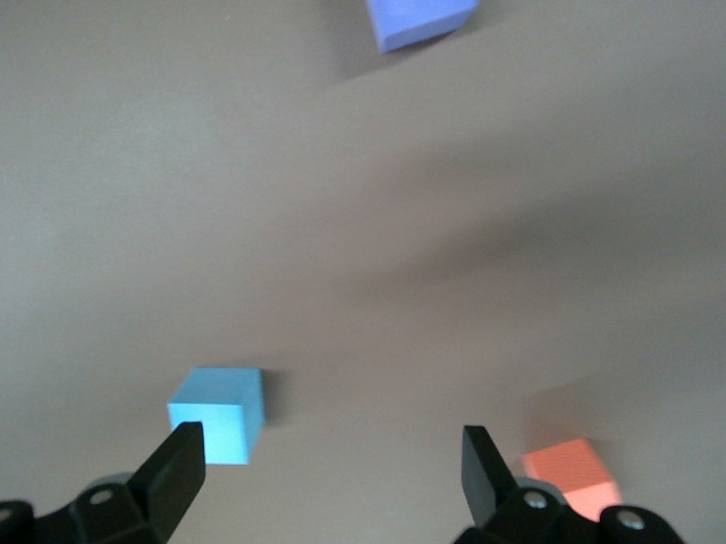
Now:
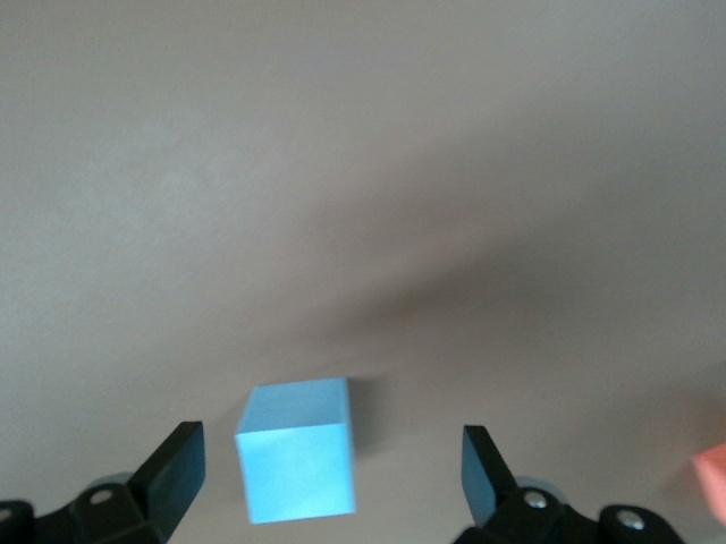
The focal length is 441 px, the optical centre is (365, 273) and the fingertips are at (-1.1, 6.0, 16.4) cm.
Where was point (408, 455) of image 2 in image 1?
[304, 428]
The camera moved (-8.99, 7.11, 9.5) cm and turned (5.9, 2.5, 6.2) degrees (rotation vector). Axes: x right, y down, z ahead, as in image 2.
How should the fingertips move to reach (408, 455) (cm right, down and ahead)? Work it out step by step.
In image 1: (304, 428)
Lens distortion: small
Corrected for the turn = (304, 428) rotated by (-5.9, -2.5, -6.2) degrees = (302, 489)
Shift in x = 302 − 408 = -106 px
Pixels from centre = 302 − 365 = -63 px
Depth = (focal length × move right − pixels from centre × move ahead) ÷ shift = (441 × (-8.99) − (-63) × 9.5) ÷ (-106) = (-3964.59 − (-598.5)) ÷ (-106) = -3366.09 ÷ (-106) = 31.8 cm
Right of the camera = (x − centre x) × depth ÷ focal length = (408 − 365) × 31.8 ÷ 441 = 3.1 cm
Down from the camera = (y − centre y) × depth ÷ focal length = (455 − 273) × 31.8 ÷ 441 = 13.1 cm
From the fingertips = (right, down, depth) − fingertips = (3.1, 13.1, 31.8) − (-1.1, 6.0, 16.4) = (4.2, 7.1, 15.4) cm
If I closed now, would that point be between the fingertips? no
